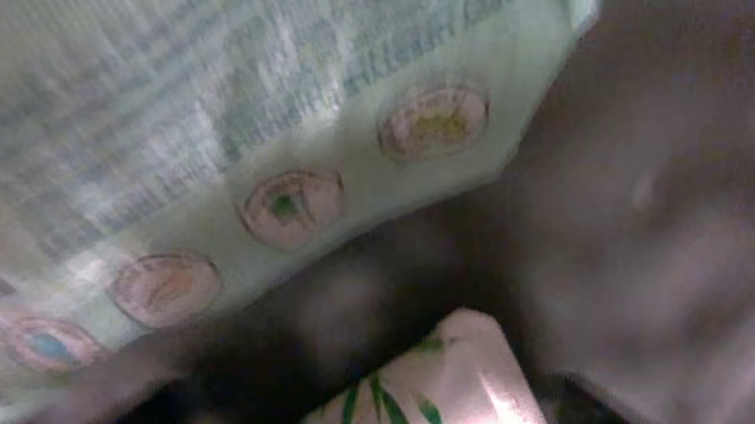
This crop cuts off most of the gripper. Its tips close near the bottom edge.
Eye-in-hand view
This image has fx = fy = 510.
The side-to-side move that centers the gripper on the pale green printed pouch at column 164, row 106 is 0.020 meters left.
